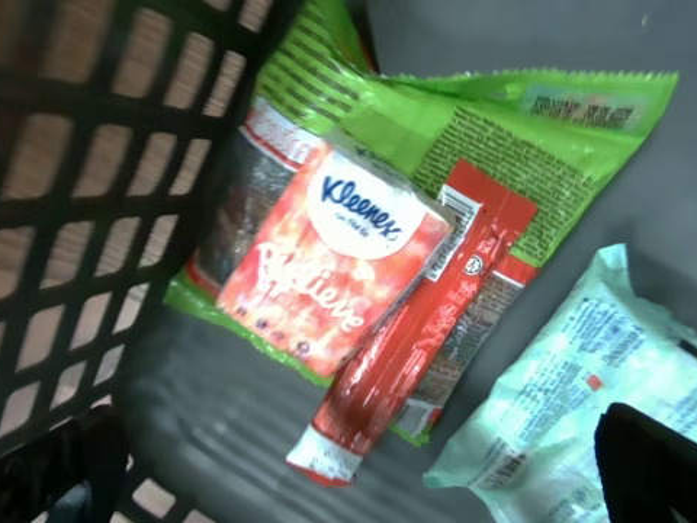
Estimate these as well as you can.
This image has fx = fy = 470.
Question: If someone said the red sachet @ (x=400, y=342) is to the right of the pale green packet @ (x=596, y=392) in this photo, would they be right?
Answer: no

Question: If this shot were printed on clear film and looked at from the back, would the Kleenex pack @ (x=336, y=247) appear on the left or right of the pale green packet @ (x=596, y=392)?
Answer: right

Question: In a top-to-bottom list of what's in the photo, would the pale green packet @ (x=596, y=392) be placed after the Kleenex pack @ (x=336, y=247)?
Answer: yes

